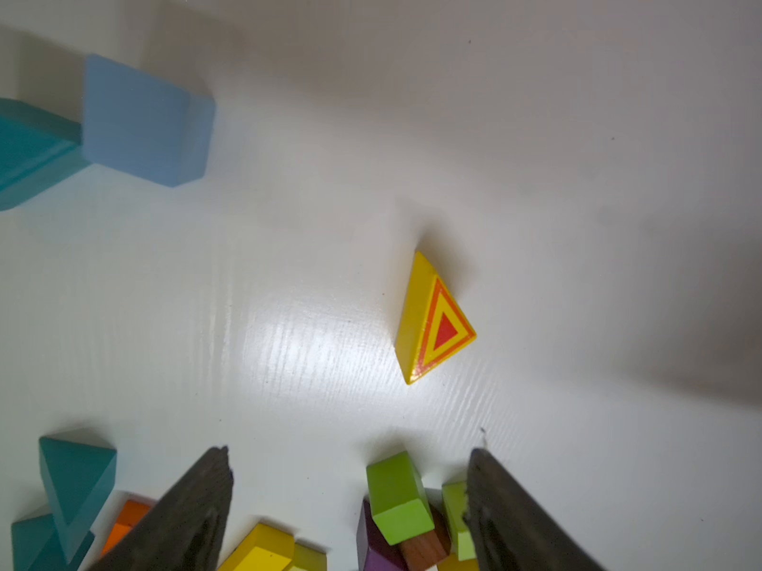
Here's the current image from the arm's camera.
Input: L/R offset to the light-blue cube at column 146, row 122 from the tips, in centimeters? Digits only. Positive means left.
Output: 6.3
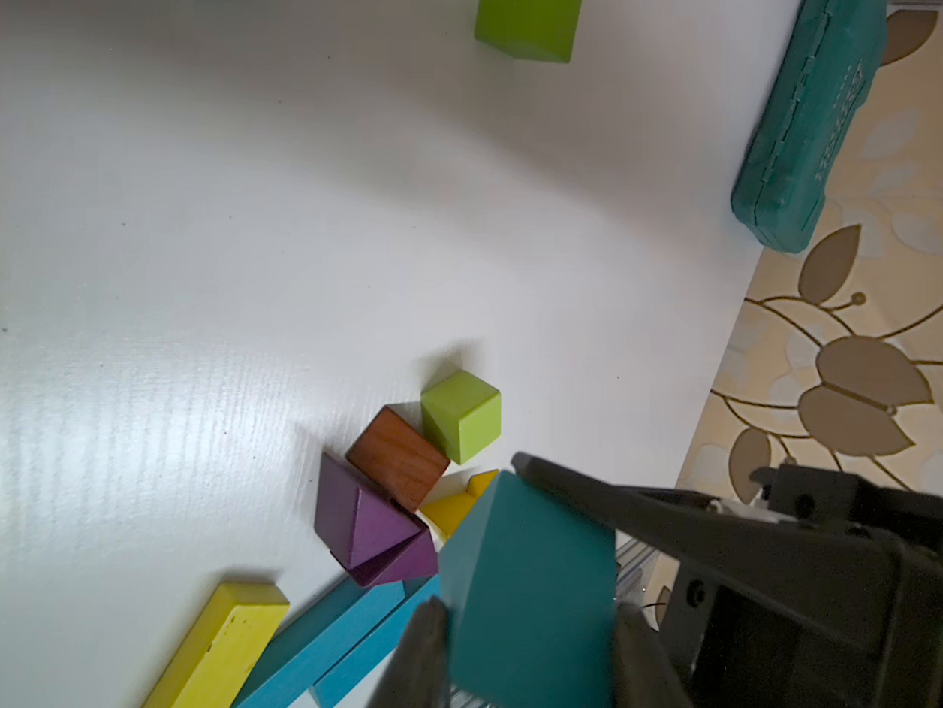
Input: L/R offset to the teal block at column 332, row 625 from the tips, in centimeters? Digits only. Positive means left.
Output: 9.6
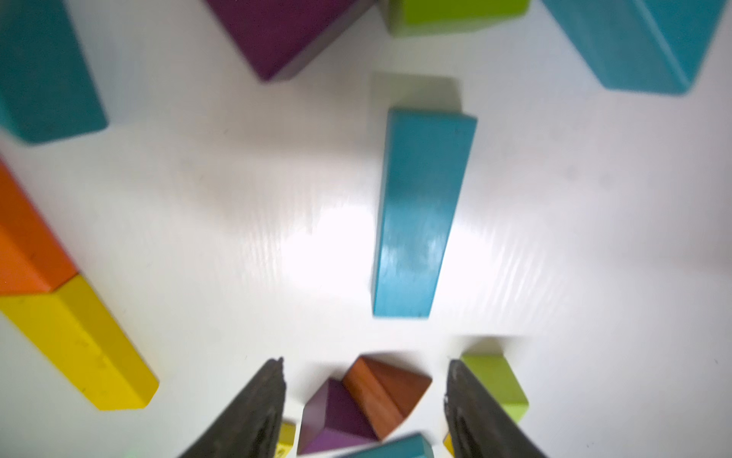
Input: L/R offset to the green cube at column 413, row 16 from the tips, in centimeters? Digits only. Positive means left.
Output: -1.1
